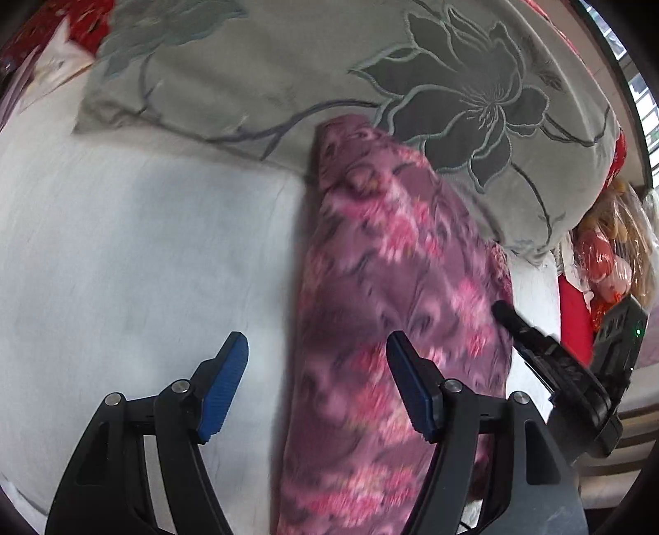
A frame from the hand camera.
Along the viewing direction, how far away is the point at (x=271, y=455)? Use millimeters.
Around 148 millimetres.
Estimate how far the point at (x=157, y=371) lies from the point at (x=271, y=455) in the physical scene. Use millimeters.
Around 101 millimetres.
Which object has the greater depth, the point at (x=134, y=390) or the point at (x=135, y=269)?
The point at (x=135, y=269).
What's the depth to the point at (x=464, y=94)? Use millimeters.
Around 126 millimetres.
